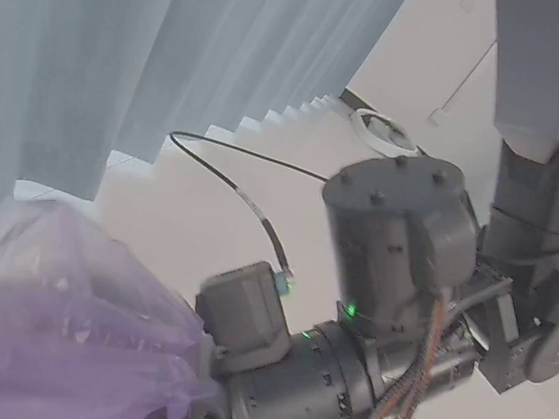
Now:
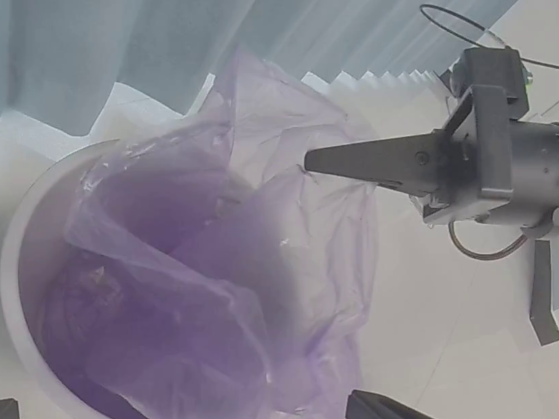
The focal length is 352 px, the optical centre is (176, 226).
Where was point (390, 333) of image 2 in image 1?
hidden
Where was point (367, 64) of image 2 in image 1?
[267, 104]
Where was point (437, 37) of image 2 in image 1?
[329, 63]
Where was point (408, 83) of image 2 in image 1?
[310, 111]
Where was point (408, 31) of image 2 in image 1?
[301, 64]
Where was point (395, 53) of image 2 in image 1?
[292, 88]
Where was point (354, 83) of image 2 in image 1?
[258, 125]
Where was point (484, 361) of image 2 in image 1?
hidden
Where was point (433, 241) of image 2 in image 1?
hidden
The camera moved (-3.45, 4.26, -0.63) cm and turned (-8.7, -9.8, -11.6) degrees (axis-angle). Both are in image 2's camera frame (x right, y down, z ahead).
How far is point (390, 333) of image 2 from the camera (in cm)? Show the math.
In image 1: hidden, so can't triangulate
Depth ≈ 60.6 cm
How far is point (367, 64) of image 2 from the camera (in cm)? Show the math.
In image 1: (267, 104)
Lens distortion: too large to triangulate
Depth ≈ 94.4 cm
